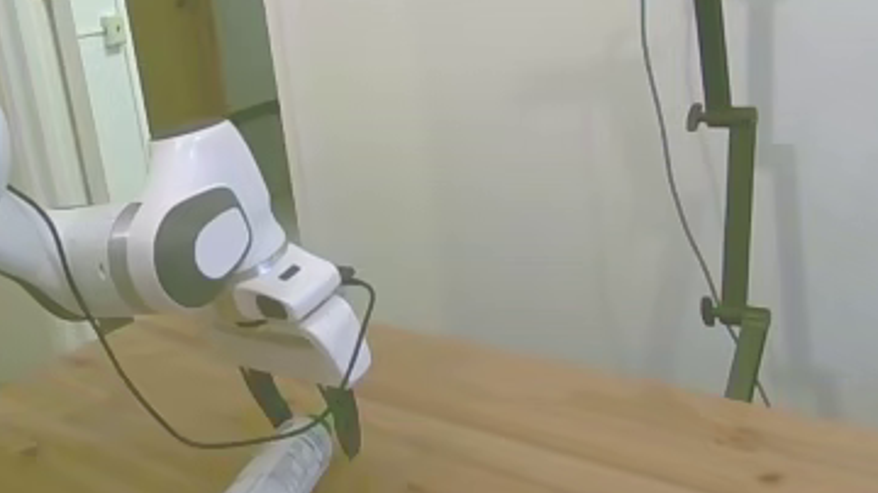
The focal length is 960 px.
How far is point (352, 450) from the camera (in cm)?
90.5
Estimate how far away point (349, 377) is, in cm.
82.8
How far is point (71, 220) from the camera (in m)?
0.794
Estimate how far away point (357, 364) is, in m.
0.834
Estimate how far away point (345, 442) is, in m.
0.898
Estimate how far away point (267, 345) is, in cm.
88.7
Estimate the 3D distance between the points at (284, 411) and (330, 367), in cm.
15.2
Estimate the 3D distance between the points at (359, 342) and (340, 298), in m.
0.042
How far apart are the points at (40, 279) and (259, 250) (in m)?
0.182
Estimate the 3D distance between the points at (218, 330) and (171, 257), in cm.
22.3
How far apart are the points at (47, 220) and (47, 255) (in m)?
0.028
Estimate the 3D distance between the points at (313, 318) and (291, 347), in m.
0.057
